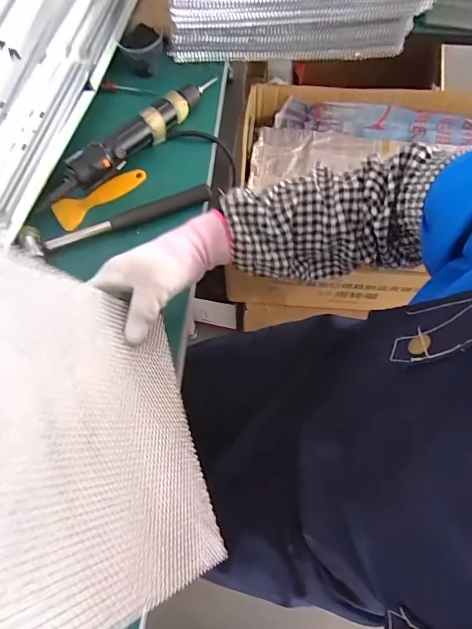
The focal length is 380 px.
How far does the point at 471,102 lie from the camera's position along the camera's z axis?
72.1 centimetres

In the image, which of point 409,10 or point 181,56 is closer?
point 409,10

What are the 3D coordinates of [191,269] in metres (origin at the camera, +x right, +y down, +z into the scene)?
(-0.043, -0.041, 0.364)

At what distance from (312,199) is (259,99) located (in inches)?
18.16

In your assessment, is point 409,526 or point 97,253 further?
point 97,253

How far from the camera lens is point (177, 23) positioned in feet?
1.755

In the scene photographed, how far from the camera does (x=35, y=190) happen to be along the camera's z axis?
461 mm

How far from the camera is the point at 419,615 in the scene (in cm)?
19.9

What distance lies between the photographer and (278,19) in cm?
53.4

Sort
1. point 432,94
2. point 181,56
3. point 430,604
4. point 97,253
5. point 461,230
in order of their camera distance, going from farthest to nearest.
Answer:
point 432,94 → point 181,56 → point 97,253 → point 461,230 → point 430,604

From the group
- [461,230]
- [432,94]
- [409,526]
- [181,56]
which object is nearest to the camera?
[409,526]

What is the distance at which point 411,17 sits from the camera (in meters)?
0.546

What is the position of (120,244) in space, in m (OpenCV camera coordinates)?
(-0.150, -0.088, 0.495)

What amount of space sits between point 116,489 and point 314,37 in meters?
0.625

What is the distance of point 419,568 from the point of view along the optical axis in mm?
211

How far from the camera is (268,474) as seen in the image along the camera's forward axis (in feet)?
1.586

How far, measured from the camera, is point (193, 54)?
0.587 m

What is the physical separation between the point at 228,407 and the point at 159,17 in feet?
1.778

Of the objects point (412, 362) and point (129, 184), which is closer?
point (412, 362)

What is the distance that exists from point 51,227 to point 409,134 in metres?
0.674

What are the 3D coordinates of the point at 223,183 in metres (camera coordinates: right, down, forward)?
(-0.020, -0.197, 0.593)

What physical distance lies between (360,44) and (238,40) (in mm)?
175

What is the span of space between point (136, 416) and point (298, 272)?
224 mm
